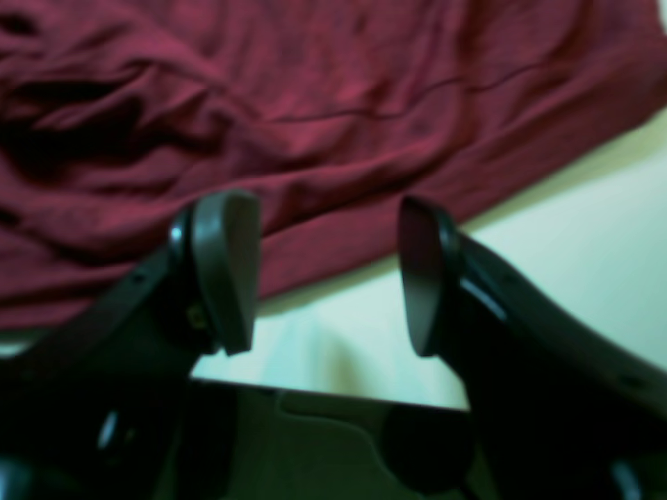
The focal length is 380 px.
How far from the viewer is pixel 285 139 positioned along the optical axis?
0.16m

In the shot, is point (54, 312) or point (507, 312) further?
point (54, 312)

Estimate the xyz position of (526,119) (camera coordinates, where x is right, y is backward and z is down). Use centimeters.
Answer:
(8.4, -16.6, -5.7)

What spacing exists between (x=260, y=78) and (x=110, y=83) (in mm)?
64

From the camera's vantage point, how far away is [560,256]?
16.8cm

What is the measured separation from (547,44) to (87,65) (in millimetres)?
201

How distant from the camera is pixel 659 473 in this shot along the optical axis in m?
0.04

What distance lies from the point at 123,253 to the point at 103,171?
0.138 ft

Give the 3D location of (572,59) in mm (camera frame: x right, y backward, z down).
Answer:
(109, -174, -87)

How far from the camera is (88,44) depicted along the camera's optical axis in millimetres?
161

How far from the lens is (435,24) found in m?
0.17

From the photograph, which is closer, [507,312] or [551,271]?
[507,312]

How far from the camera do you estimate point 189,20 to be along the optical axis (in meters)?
0.17

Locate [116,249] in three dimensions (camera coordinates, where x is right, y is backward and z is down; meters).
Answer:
(-0.081, -0.140, 0.000)

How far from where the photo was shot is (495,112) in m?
0.17

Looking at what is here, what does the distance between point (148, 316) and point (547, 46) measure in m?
0.20

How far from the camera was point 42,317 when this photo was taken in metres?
0.13

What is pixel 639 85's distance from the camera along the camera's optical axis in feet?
0.55

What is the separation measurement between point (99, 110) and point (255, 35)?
0.245 feet

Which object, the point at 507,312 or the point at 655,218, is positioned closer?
the point at 507,312

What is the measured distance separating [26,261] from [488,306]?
15.7 centimetres
